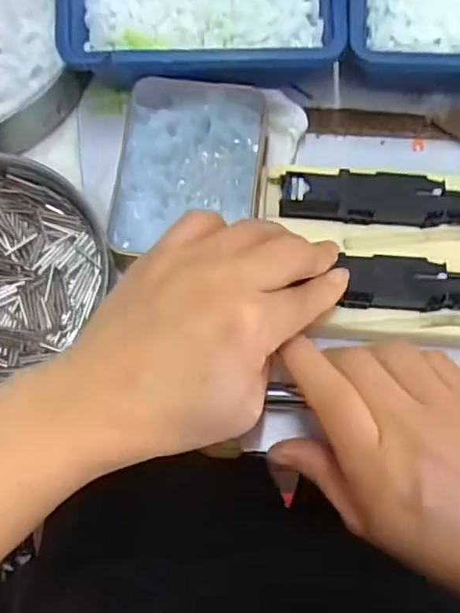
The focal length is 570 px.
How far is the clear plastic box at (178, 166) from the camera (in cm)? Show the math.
Opposite edges: (143, 78), (143, 253)
True size ≈ 9.3 cm
Size in the image = 253 - 78 = 175 px
Distance = focal length × true size / size in the image = 570 × 9.3 / 175 = 30.3 cm
